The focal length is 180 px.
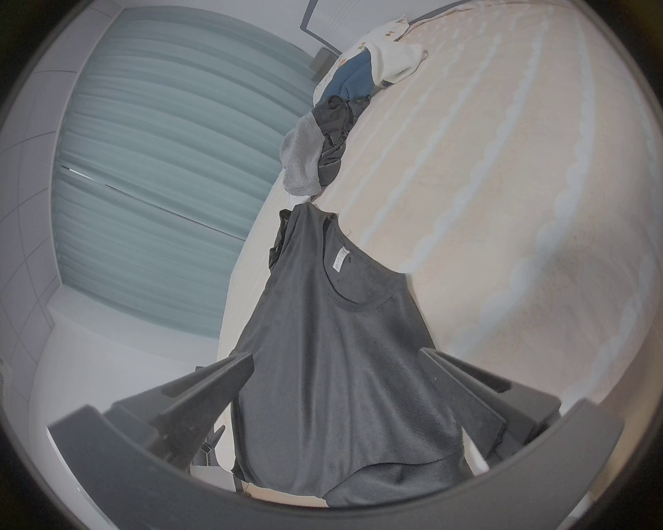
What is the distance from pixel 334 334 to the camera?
20.0 cm

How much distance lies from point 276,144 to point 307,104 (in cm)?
42.9

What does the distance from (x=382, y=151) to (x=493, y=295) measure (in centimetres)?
25.2

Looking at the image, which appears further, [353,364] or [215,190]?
[215,190]

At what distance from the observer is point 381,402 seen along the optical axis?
0.122 meters

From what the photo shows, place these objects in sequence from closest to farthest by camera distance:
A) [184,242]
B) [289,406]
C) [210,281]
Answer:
[289,406] < [184,242] < [210,281]

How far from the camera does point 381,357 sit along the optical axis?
0.463ft

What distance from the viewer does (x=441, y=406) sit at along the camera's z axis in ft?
0.291

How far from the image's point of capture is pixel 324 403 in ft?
0.556

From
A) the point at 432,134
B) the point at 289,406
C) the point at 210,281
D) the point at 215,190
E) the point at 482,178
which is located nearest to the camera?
the point at 482,178

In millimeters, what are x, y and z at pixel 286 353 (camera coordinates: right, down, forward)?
(-71, 142, 267)

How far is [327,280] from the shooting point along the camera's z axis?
9.60 inches

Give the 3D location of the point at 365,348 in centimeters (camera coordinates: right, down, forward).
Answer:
(3.3, 7.8, 15.7)

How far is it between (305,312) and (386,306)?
0.132 metres

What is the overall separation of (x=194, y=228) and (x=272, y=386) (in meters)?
1.702

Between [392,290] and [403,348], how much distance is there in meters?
0.050

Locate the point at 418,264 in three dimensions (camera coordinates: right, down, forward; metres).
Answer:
(0.076, -0.001, 0.147)

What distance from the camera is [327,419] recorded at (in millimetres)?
156

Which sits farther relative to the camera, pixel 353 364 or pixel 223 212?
pixel 223 212

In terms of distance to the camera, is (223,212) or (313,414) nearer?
(313,414)

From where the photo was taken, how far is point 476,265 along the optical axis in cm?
10.6

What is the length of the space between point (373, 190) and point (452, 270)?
0.159 m

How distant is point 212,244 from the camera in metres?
1.536
